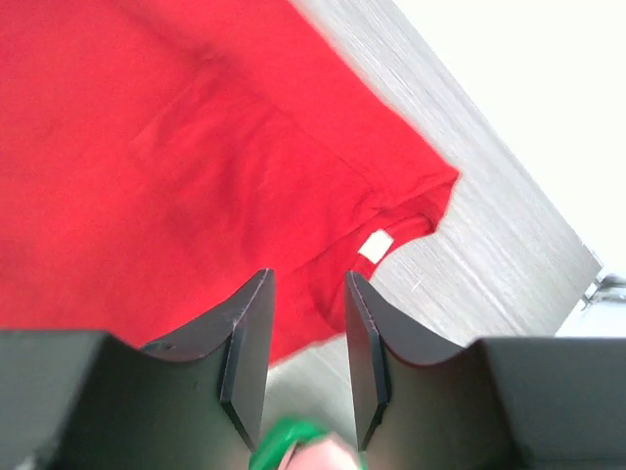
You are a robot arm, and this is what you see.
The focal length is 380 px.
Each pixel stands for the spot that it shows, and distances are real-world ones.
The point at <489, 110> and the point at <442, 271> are 200 mm apart.
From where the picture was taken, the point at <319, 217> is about 371 mm away.
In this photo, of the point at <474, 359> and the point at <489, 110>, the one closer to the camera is the point at <474, 359>.
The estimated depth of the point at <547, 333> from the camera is 455 mm.
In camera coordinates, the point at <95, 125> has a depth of 322 mm.
